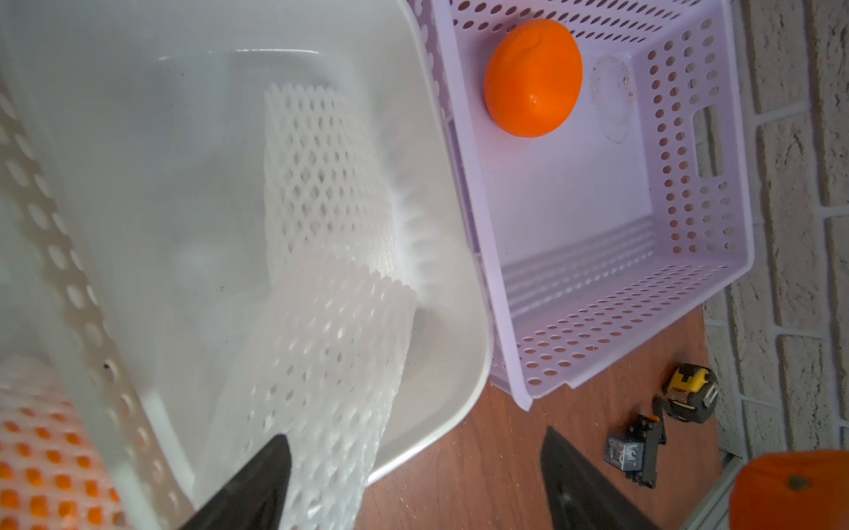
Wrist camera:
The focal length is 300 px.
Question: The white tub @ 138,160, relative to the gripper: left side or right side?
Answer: left

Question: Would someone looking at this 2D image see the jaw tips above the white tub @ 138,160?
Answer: no

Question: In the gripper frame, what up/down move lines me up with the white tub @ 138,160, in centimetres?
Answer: up: 6.7

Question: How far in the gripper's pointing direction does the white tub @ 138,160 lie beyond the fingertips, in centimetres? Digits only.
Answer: 10.5

